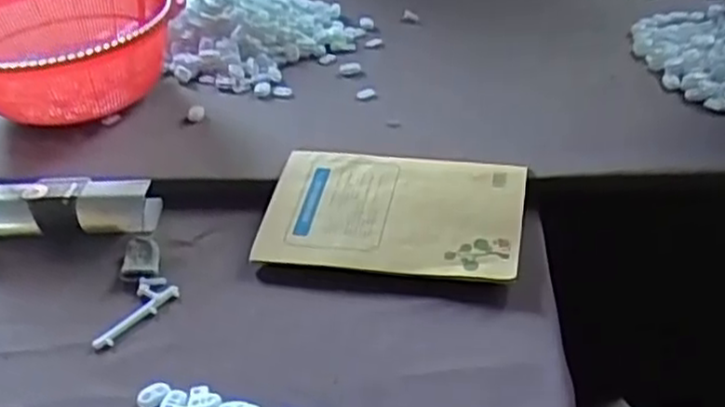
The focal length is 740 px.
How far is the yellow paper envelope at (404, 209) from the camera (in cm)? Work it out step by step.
Edge pixels: (267, 205), (522, 224)
Actual size ≈ 20.7 cm
Apparent size = √((522 − 267)² + (224 − 205)²) = 256 px
Distance = focal length × actual size ÷ apparent size = 740 × 20.7 ÷ 256 = 59.8 cm
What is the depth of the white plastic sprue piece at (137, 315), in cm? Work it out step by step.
Edge pixels: (92, 349), (177, 286)
Actual size ≈ 7.9 cm
Apparent size = √((177 − 92)² + (349 − 286)²) = 106 px
Distance = focal length × actual size ÷ apparent size = 740 × 7.9 ÷ 106 = 55.2 cm
